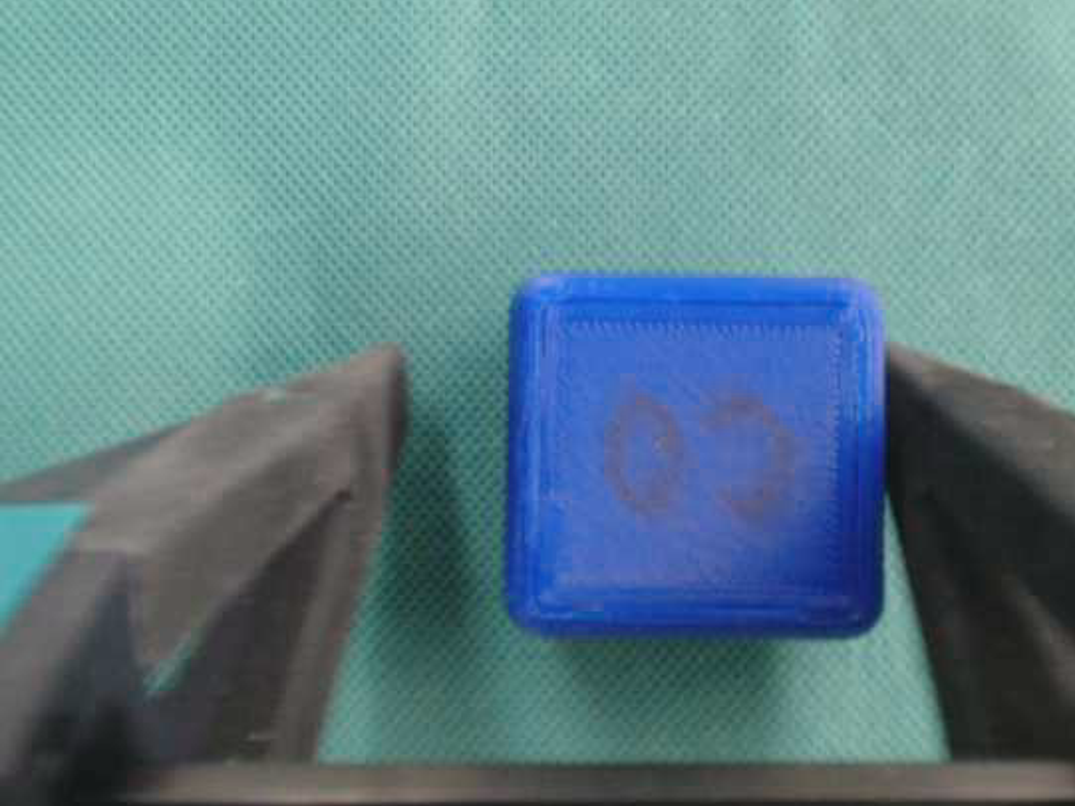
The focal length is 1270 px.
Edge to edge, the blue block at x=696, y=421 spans 4.1 cm.
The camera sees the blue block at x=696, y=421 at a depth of 13.9 cm.
